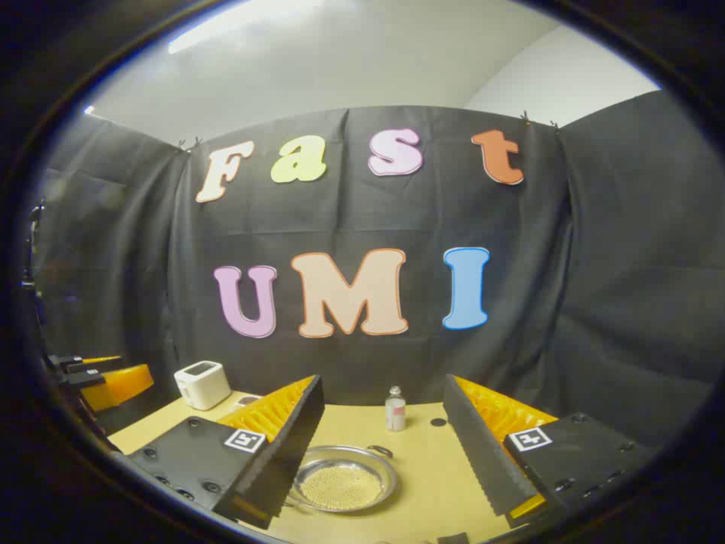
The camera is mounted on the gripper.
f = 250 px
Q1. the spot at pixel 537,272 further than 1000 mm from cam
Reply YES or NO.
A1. NO

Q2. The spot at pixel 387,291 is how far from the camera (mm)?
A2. Around 795 mm

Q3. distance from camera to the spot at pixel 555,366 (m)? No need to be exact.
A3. Around 0.65 m

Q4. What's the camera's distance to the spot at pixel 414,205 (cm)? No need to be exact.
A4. Around 79 cm

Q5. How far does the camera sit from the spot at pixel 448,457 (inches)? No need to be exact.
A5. Around 17 in

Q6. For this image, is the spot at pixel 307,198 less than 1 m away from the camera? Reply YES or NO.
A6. YES

